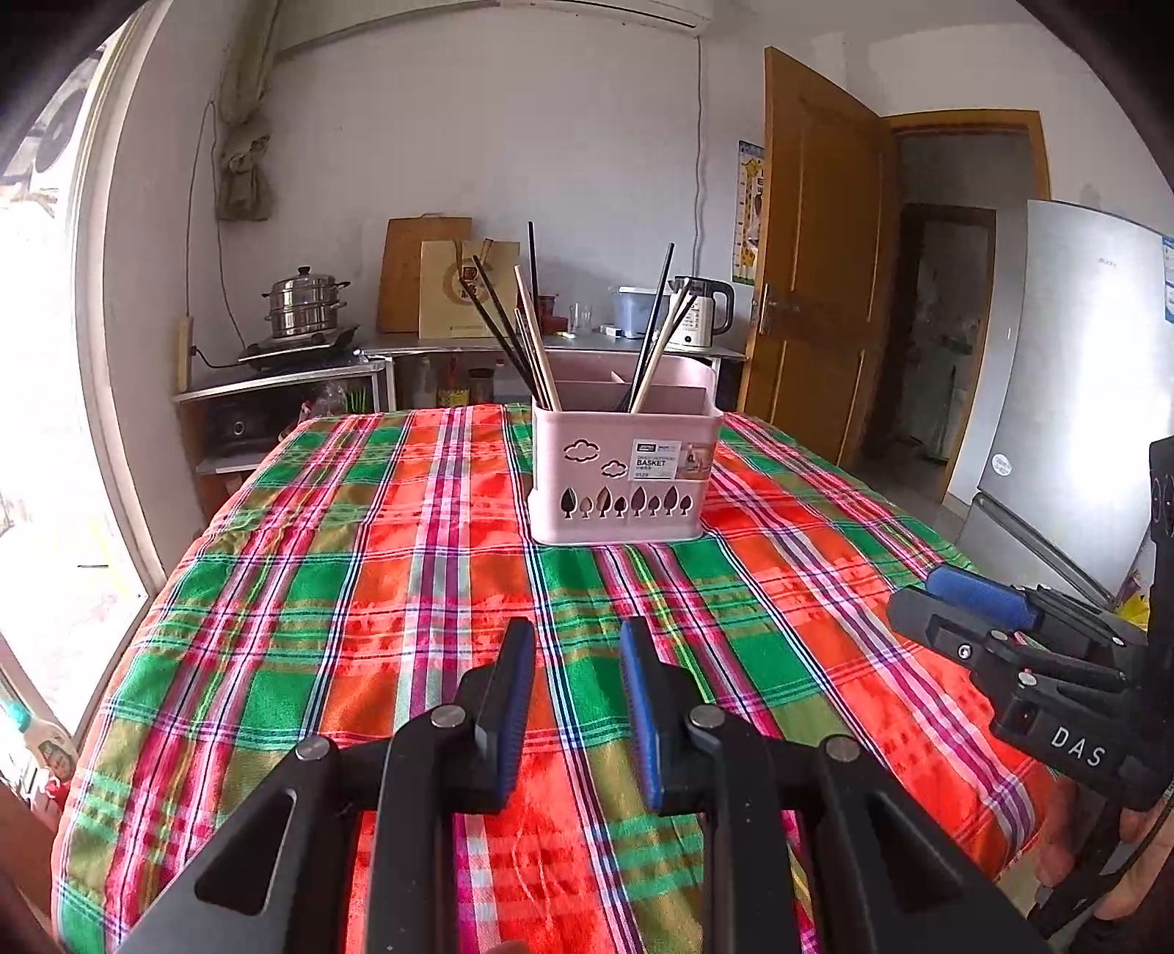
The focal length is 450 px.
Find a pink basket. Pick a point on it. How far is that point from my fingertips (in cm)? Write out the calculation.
Where the fingertips would meet: at (581, 631), depth ≈ 13.1 cm
Pink basket: at (613, 478), depth ≈ 34.4 cm
Ahead = object depth − fingertip depth = 34.4 − 13.1 = 21.3 cm
Right of the fingertips ≈ 2.4 cm
Down from the fingertips ≈ -6.1 cm
Distance = √(ahead² + right² + down²) = √(21.3² + 2.4² + (-6.1)²) = 22.3 cm
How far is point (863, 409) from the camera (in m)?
1.708
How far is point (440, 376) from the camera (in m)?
1.443
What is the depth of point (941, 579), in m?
0.157
